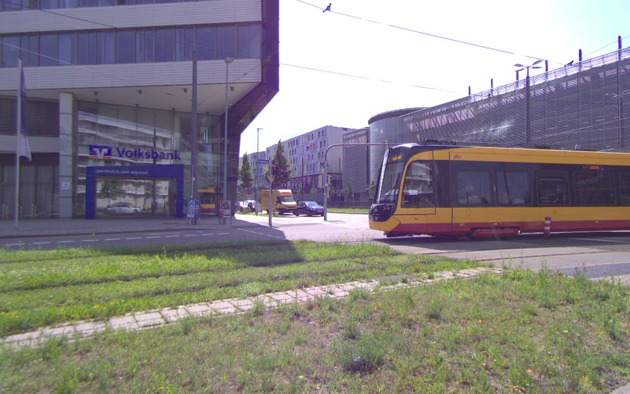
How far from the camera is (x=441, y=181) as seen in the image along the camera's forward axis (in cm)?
1303

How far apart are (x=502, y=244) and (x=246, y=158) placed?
34735 millimetres

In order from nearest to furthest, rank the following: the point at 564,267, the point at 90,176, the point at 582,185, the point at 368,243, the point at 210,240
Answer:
the point at 564,267 → the point at 368,243 → the point at 210,240 → the point at 582,185 → the point at 90,176

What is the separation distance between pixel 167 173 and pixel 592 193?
2607 centimetres

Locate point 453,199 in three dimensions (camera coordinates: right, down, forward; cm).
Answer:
(490, 10, 1319)

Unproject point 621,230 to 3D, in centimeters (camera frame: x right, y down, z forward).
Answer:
(1354, 140, 1661)

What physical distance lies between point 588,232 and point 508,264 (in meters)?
10.3

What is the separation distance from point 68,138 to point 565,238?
2860 centimetres

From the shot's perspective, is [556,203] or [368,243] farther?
[556,203]

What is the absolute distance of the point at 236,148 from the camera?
2955cm

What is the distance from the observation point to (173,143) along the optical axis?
1221 inches

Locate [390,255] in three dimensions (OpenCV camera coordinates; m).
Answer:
(1.80, 1.32, 8.90)

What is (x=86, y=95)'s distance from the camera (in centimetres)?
2648

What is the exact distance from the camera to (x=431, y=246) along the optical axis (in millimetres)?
10720

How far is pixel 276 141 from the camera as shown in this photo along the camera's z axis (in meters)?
34.7

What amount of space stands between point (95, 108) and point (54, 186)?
21.1 ft

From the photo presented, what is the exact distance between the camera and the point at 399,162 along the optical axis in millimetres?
14156

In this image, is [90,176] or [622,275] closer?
[622,275]

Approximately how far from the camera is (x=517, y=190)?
1462cm

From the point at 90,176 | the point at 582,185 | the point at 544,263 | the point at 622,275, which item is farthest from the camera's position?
the point at 90,176

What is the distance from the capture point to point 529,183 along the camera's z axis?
14.0 metres

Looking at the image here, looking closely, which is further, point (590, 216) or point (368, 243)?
point (590, 216)

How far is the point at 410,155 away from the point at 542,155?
5481 millimetres
